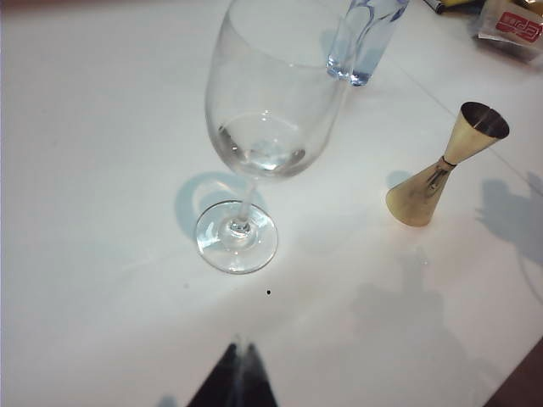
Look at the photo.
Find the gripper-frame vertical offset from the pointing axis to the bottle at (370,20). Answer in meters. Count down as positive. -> -0.049
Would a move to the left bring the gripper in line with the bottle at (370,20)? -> no
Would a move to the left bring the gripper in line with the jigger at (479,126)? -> no
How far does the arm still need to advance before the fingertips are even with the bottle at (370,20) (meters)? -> 0.429
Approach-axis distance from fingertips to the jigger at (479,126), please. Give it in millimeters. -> 250
